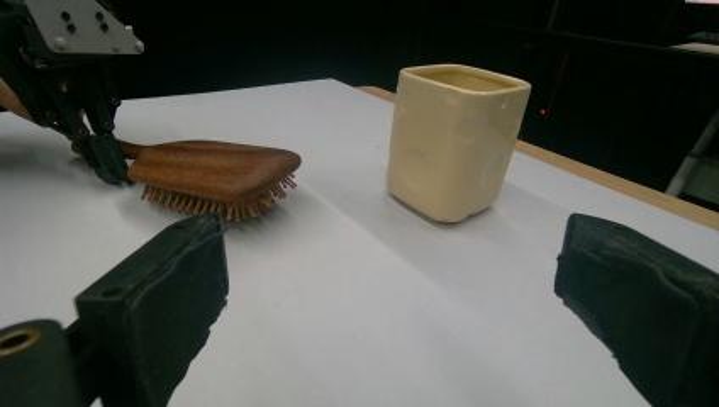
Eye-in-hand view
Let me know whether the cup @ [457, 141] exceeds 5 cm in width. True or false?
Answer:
True
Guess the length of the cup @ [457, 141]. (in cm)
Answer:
I'd guess 13.9 cm.
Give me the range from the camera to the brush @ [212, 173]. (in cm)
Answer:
About 26.5 cm from the camera.
